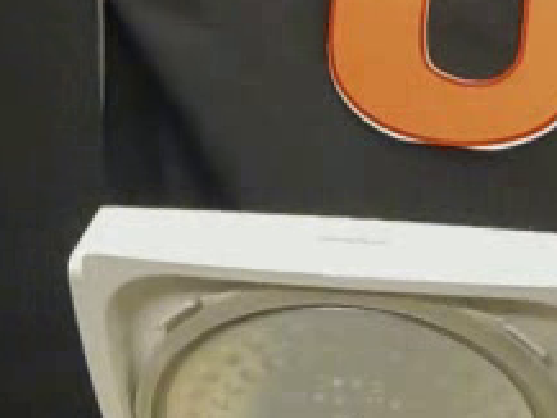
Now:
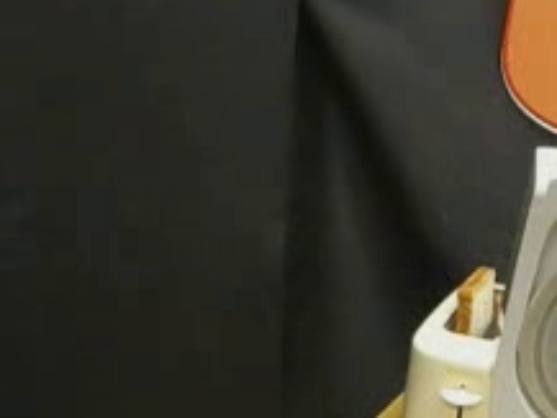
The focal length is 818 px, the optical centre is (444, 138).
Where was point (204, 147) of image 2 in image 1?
[17, 180]
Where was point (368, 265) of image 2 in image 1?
hidden
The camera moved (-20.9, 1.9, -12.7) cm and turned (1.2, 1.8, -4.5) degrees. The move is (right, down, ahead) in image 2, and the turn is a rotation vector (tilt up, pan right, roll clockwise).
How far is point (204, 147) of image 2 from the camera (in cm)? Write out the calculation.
Same point in image 1: (17, 180)
Lens distortion: too large to triangulate
Depth by eye ≈ 89.5 cm
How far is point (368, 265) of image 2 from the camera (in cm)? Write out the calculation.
Same point in image 1: hidden, so can't triangulate
Depth by eye ≈ 103.3 cm
